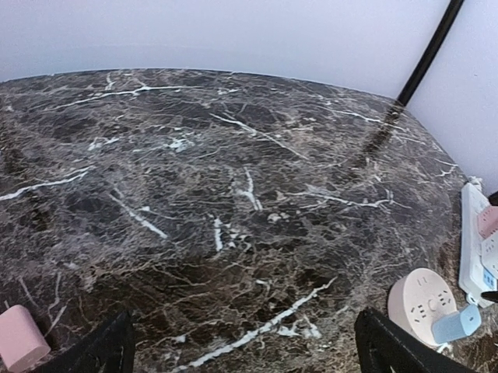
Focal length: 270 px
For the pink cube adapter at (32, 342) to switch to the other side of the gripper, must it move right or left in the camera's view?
right
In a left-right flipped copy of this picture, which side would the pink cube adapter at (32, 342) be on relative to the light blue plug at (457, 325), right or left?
right
